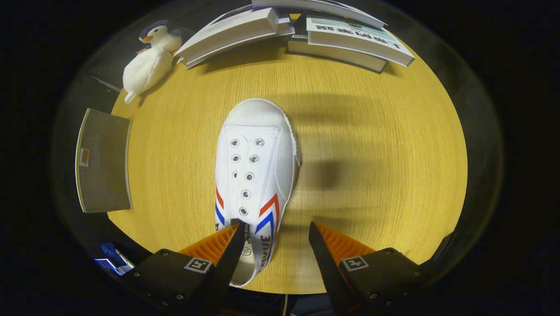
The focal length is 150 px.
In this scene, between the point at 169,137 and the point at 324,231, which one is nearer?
the point at 324,231

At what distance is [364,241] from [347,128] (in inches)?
6.66

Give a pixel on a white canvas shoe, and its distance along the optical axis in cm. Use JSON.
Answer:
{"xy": [254, 164], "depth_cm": 14.0}

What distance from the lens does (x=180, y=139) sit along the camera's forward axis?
0.708ft

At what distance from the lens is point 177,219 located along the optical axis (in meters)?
0.196

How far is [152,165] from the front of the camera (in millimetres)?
223

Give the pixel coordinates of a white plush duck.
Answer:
[149,61]

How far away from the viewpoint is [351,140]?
0.563 feet

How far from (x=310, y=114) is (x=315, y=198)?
0.387ft

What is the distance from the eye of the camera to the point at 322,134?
7.02 inches

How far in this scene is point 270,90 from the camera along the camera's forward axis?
199mm

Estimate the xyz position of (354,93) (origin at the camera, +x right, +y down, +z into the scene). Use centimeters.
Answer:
(10.4, -10.4, 17.9)

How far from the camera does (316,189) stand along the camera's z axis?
0.170 meters

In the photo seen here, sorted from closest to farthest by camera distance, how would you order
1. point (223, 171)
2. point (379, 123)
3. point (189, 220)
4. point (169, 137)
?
point (223, 171)
point (379, 123)
point (189, 220)
point (169, 137)

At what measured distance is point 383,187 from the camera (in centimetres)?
15.7

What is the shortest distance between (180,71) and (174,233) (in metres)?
0.408

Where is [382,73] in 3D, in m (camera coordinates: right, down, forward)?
(0.175, -0.169, 0.176)

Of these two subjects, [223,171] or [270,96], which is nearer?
[223,171]

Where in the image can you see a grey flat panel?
(104,162)

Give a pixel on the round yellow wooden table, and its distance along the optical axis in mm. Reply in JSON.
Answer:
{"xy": [371, 146], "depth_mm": 167}

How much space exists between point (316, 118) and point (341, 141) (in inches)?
1.75
